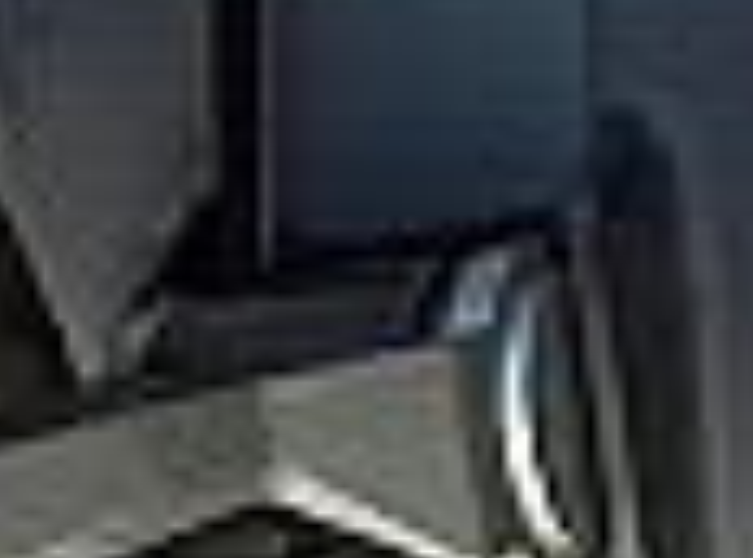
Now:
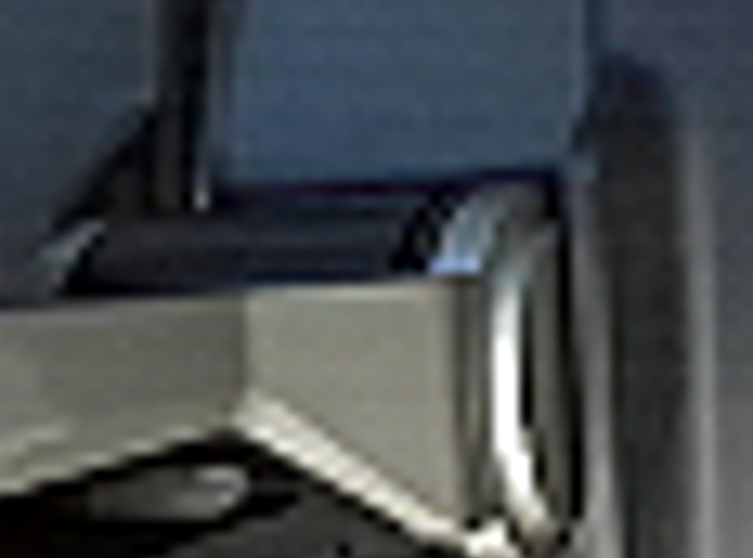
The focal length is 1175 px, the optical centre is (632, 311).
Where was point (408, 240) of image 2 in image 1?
[423, 305]
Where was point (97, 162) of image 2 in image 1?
[168, 243]
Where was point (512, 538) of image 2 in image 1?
out of view
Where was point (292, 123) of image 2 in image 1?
[334, 189]
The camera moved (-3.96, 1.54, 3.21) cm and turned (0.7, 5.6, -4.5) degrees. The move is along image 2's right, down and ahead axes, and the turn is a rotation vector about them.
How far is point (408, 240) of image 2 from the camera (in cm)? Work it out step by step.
Same point in image 1: (423, 305)
Lens distortion: small
Corrected for the turn = (423, 305) rotated by (-0.7, -5.6, 4.5) degrees = (303, 298)
Disparity in x = 303 − 408 = -105 px
Pixels from centre = 303 − 632 = -329 px
Depth = (focal length × move right − pixels from centre × move ahead) / disparity = (1175 × (-3.96) − (-329) × 3.21) / (-105) = (-4653 − (-1056.09)) / (-105) = -3596.91 / (-105) = 34.3 cm
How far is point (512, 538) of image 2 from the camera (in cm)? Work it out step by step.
Same point in image 1: out of view, so can't triangulate
Depth by eye ≈ 35.2 cm
